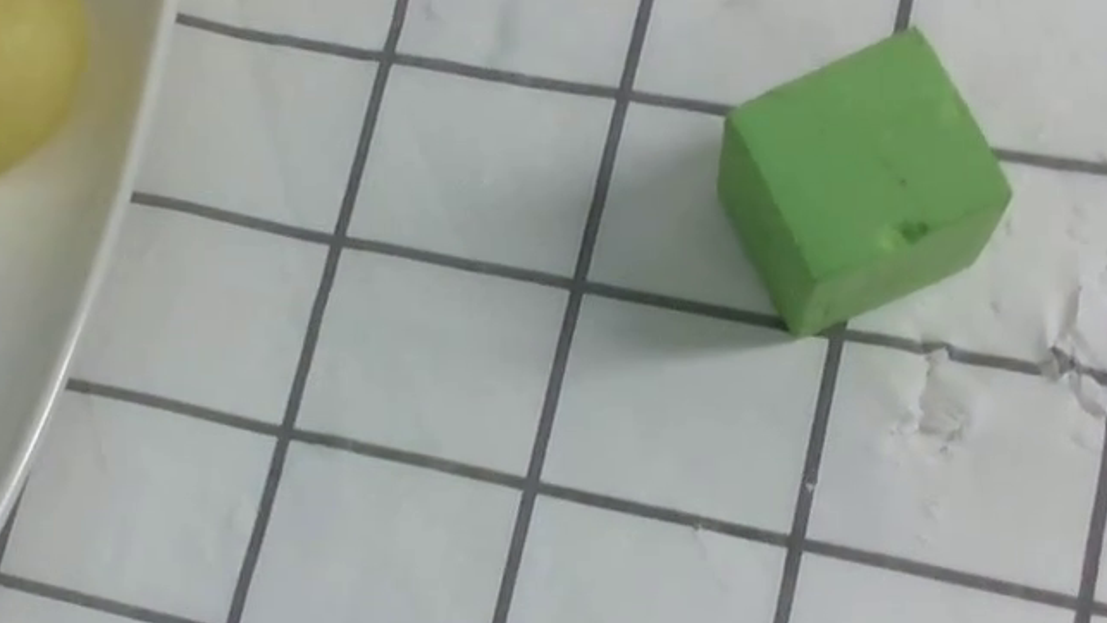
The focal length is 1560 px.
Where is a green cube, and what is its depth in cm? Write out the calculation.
Location: (859, 172)
Edges: (806, 75), (914, 290)
Size in the image = sqrt((914 - 806)^2 + (290 - 75)^2) = 241 px
True size ≈ 4.3 cm
Distance = focal length * true size / size in the image = 1560 * 4.3 / 241 = 27.8 cm
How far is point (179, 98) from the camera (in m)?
0.323
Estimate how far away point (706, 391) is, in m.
0.289
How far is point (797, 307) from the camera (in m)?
0.273
